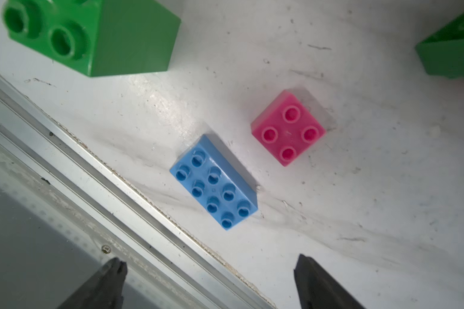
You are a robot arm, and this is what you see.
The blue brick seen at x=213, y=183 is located 5.5 cm from the end effector's fingertips.
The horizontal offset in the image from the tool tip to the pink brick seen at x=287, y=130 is 4.6 cm right.
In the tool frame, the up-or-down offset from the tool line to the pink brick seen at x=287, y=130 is 4.6 cm up.
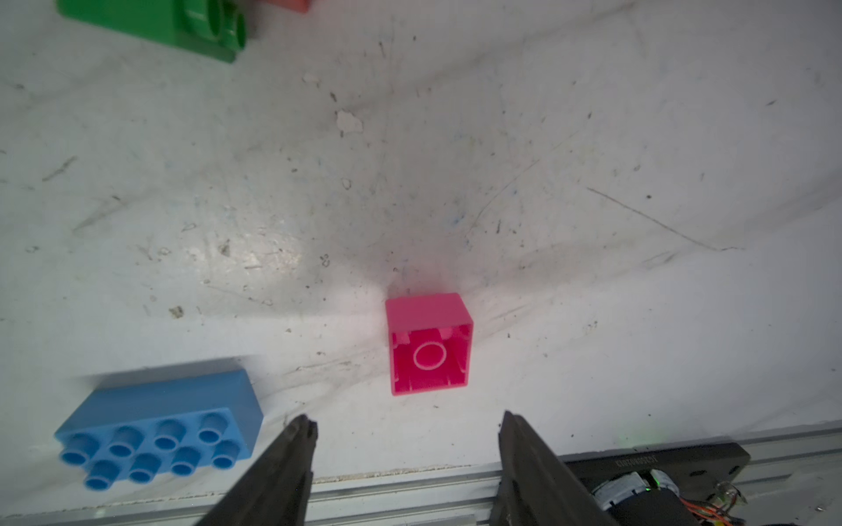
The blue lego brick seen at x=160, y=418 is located 9.9 cm from the end effector's fingertips.
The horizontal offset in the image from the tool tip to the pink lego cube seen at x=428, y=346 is 0.6 cm right.
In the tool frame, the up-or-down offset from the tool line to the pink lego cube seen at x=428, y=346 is 0.9 cm up.
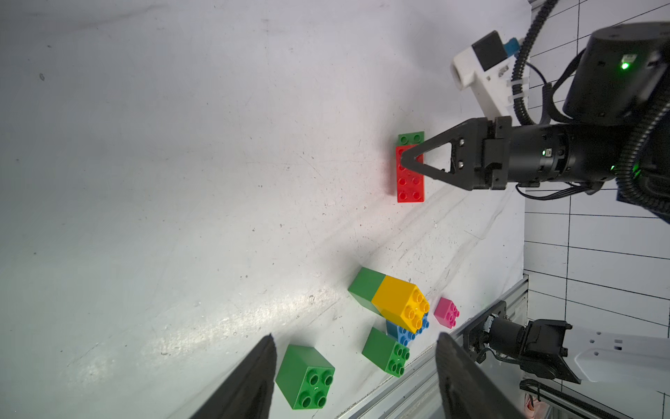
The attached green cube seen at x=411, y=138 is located 25.8 cm from the end effector's fingertips.
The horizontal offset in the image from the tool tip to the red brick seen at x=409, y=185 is 7.9 cm right.
